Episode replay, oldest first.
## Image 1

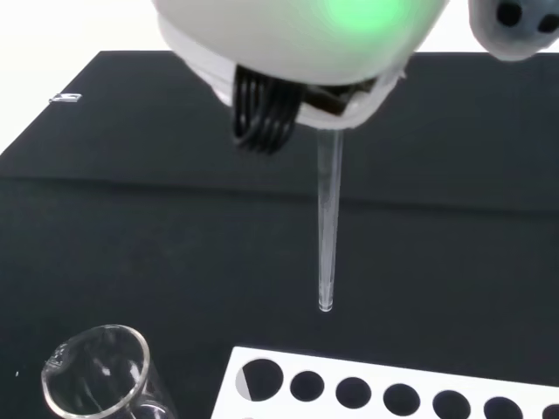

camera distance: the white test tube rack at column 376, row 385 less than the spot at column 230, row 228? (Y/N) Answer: Y.
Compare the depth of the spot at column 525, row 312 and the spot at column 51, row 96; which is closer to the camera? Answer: spot at column 525, row 312
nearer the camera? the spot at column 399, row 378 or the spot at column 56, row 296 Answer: spot at column 399, row 378
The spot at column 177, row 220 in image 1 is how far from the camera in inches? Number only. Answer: 23.1
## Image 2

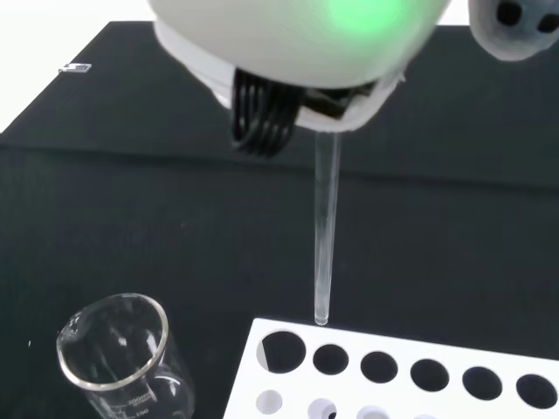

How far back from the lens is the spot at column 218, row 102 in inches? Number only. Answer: 27.5
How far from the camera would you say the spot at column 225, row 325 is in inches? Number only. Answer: 17.7
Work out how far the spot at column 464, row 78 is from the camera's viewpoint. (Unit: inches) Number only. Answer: 27.0
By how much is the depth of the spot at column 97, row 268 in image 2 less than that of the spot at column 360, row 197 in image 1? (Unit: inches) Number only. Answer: 3.2
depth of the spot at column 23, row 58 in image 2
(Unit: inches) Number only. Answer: 32.9
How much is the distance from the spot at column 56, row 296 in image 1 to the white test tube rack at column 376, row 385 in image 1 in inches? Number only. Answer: 13.3
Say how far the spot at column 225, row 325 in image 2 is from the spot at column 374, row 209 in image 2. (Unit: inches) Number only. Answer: 7.5
